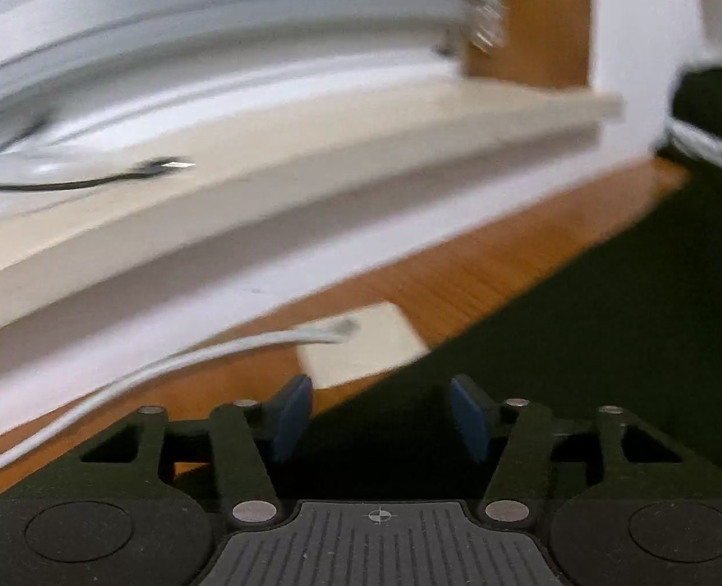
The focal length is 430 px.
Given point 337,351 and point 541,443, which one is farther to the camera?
point 337,351

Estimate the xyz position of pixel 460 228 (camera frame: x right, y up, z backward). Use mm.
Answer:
(83, 54, -354)

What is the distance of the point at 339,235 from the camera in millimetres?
289

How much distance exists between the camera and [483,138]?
267mm

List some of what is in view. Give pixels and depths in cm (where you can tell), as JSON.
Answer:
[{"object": "white cable", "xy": [140, 381]}, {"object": "grey-white blind", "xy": [170, 3], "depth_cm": 21.5}, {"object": "wooden table", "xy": [486, 279], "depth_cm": 30.2}, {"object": "pale square plate", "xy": [365, 347], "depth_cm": 25.3}, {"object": "thin black wire", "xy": [83, 183]}, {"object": "cream ledge", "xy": [255, 209], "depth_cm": 20.1}]

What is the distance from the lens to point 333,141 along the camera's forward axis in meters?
0.217

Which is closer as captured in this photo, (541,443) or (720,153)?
(541,443)

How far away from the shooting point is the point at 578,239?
1.120 ft

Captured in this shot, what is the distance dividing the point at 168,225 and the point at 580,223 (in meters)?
0.348

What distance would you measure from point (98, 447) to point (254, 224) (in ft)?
0.623

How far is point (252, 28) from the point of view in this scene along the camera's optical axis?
256mm

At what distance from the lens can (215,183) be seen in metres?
0.183

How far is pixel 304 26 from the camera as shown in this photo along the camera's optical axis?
0.278 m

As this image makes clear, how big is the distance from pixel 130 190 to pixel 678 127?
2.521ft

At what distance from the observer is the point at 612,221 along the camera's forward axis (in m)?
0.368

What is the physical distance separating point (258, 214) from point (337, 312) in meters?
0.099

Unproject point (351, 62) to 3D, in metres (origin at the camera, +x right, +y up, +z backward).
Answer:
(-0.010, 0.195, -0.333)

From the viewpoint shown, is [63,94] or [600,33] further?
[600,33]
